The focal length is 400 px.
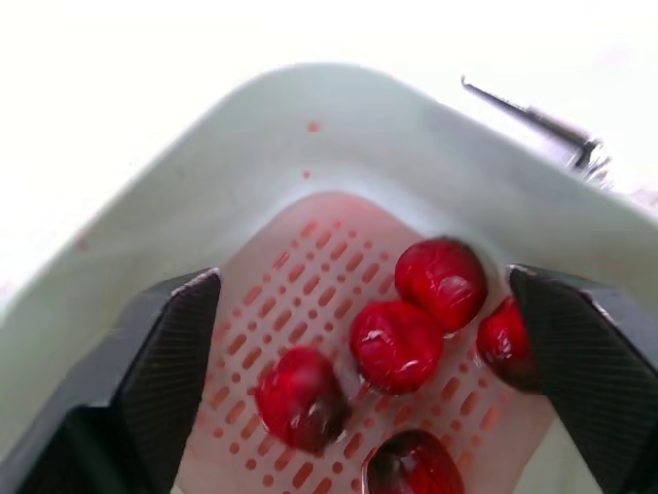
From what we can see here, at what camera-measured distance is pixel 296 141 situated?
5.09 inches

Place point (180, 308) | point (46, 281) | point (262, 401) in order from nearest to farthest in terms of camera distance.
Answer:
point (180, 308) → point (46, 281) → point (262, 401)

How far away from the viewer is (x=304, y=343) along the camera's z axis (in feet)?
0.48

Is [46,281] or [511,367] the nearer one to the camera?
[46,281]

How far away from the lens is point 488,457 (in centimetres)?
12.7

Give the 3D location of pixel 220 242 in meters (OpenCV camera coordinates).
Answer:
(-0.038, -0.002, 0.143)

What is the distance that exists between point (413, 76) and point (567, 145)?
0.04 metres

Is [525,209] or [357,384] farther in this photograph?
[357,384]

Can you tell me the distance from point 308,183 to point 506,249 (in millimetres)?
71

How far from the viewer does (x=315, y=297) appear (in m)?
0.15

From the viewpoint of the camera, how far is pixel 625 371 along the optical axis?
0.204 feet

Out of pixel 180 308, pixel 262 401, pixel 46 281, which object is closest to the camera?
pixel 180 308

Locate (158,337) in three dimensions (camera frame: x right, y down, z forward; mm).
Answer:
(-27, 14, 65)

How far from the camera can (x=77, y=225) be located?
0.10 meters

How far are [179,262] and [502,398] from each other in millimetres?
115

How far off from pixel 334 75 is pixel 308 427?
0.321ft

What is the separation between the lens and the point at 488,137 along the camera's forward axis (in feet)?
0.33

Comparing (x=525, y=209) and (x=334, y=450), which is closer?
(x=525, y=209)

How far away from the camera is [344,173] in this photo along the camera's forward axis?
145mm

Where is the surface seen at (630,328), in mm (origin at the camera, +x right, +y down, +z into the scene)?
(48, 13, 65)

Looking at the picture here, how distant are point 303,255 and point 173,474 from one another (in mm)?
94

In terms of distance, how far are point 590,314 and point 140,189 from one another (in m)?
0.10

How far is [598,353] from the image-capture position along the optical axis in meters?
0.07
